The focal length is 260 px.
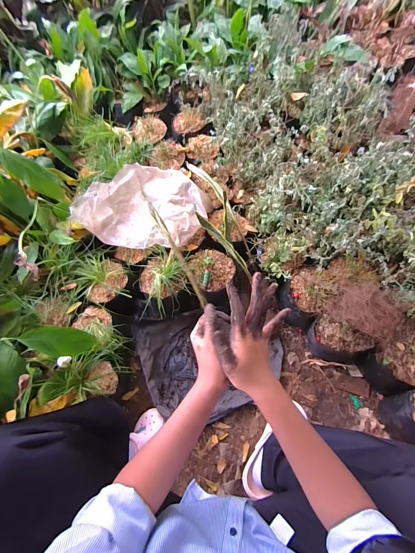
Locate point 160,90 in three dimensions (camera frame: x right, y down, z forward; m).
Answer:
(-0.215, -0.844, 1.170)

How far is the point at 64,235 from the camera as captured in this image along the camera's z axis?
775mm

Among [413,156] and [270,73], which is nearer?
[413,156]

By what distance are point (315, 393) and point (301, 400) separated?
5.0 cm

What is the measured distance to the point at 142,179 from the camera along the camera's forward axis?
88.6 cm

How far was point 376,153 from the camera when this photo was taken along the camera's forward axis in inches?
31.83

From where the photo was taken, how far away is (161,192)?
34.55 inches

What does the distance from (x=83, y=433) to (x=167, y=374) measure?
42.7cm

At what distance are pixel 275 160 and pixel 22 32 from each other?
1242 mm

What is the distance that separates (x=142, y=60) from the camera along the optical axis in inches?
41.96

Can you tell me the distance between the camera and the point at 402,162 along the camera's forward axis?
75.3 cm

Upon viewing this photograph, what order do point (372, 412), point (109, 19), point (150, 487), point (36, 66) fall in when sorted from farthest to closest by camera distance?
point (109, 19), point (36, 66), point (372, 412), point (150, 487)

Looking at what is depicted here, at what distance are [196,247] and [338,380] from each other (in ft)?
1.975

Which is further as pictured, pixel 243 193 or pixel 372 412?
pixel 243 193

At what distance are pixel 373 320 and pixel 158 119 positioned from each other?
1.095 meters

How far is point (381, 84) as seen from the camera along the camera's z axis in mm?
817

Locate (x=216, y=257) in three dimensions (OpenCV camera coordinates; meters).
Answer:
(0.028, -0.062, 0.819)

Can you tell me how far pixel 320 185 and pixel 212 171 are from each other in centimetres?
41.2

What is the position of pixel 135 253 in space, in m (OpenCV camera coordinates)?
(-0.237, -0.077, 0.852)

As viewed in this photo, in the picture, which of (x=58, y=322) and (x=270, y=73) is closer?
(x=58, y=322)

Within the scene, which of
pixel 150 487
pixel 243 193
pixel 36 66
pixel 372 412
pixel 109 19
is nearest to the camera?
pixel 150 487

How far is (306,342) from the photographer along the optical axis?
33.34 inches

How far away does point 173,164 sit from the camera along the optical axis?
3.405ft
